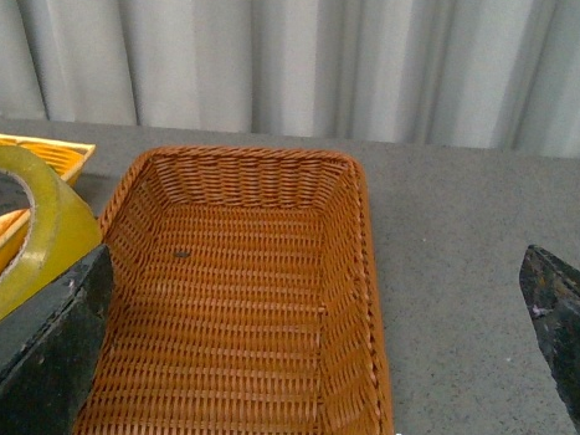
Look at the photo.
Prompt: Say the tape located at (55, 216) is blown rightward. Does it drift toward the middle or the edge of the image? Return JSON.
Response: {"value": "the middle"}

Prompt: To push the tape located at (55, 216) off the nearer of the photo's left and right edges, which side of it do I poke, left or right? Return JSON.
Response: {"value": "right"}

